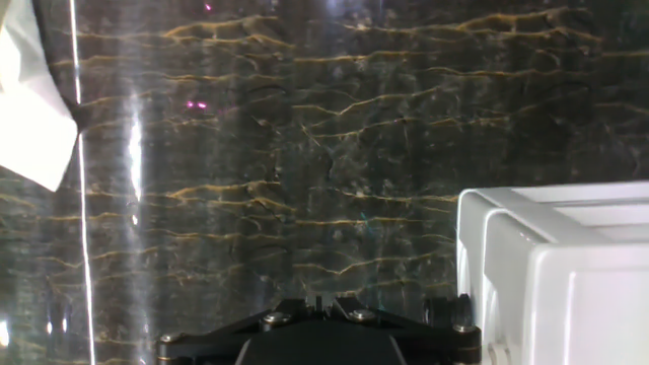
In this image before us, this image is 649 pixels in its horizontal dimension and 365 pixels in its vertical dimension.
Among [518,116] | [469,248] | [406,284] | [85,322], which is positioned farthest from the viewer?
[85,322]

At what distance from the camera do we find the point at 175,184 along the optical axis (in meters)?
0.429

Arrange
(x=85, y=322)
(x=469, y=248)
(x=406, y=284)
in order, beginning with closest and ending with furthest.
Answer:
(x=469, y=248) < (x=406, y=284) < (x=85, y=322)

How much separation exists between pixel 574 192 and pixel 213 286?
332 mm

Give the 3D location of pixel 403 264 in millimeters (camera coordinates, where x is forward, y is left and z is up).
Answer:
(416, -69, -78)

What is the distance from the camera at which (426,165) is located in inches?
15.92

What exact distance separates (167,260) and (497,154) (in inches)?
12.52

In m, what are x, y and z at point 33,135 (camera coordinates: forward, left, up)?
(0.429, 0.274, 0.040)

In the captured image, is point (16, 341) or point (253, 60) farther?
point (16, 341)

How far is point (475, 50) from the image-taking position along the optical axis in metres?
0.389

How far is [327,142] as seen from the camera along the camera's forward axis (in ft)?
1.349

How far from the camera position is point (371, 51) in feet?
1.307

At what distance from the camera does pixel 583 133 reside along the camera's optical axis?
388 millimetres

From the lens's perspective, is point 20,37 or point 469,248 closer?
point 469,248

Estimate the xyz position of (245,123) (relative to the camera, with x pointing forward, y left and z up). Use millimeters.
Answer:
(416, 74, 50)

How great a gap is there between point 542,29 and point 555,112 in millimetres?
69

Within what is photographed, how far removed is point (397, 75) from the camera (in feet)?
1.307

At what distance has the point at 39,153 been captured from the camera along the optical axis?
0.434m

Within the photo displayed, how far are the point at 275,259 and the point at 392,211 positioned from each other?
0.388 ft

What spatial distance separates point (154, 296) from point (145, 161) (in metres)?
0.131

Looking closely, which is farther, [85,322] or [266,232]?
[85,322]

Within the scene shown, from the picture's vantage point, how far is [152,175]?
1.413ft

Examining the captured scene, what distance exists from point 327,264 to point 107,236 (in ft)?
0.697
